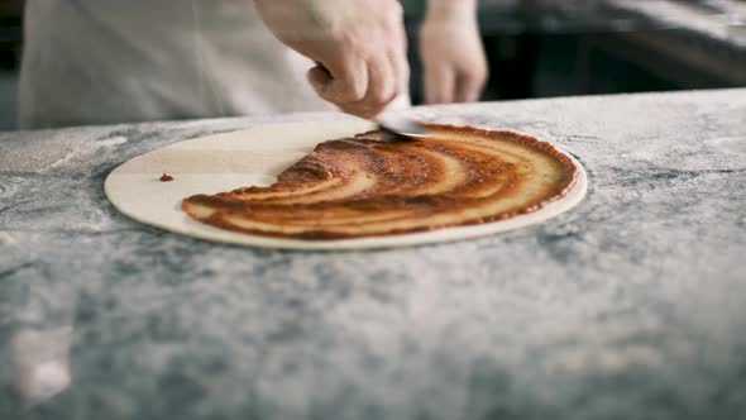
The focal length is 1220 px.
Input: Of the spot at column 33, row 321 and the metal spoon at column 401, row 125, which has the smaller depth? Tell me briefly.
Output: The spot at column 33, row 321, it seems.
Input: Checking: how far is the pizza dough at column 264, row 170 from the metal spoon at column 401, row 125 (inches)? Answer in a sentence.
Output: It comes to 4.6in.
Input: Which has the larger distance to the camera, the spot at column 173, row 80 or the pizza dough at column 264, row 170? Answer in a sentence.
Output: That's the spot at column 173, row 80.
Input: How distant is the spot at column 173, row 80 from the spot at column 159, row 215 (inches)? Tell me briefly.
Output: About 12.8in, straight-line.
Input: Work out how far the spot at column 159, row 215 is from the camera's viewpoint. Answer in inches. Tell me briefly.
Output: About 29.8in.
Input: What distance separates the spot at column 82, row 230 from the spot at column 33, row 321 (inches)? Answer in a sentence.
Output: It's about 4.4in.
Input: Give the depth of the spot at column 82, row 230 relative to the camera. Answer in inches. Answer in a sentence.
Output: I'd say 29.5in.
